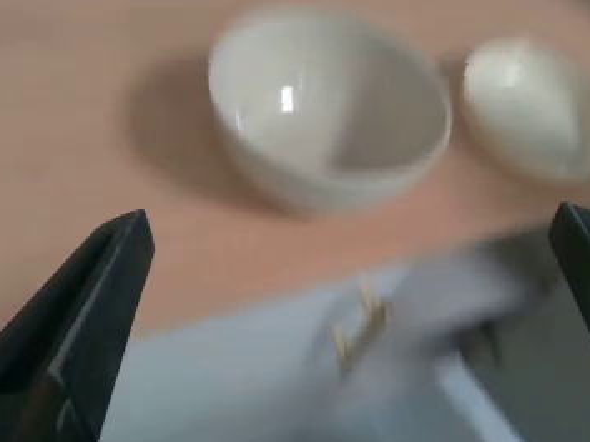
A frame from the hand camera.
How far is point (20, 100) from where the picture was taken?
about 12.6 inches
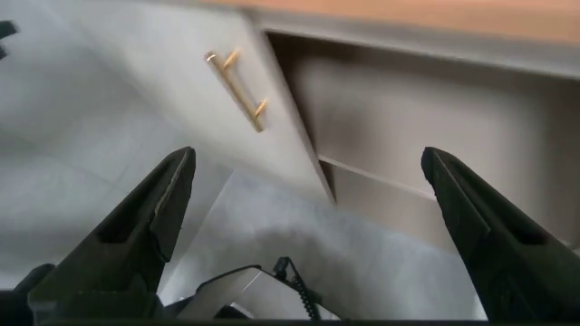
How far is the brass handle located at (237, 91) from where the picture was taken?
about 16.0 inches
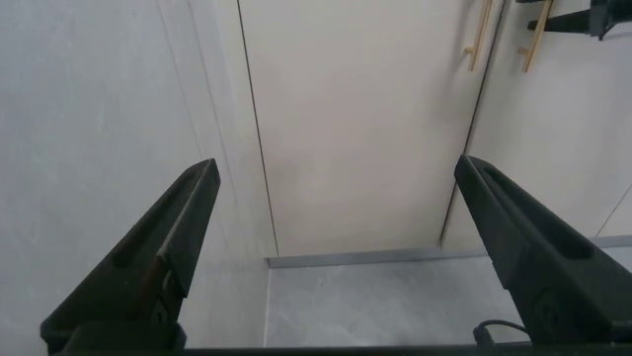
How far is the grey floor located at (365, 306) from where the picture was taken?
about 30.6 inches
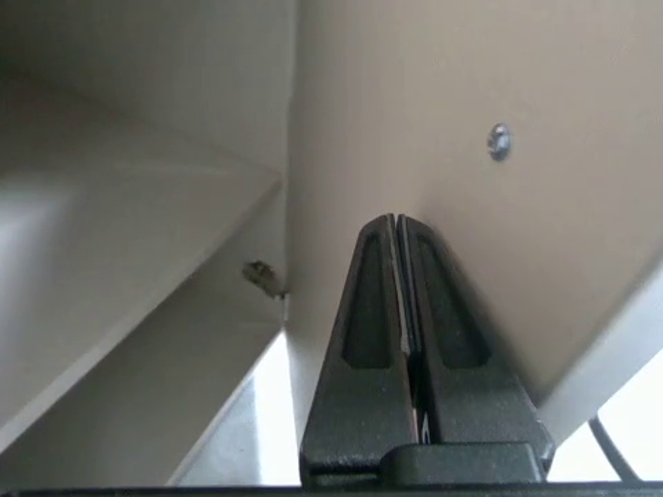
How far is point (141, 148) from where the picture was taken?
about 19.2 inches
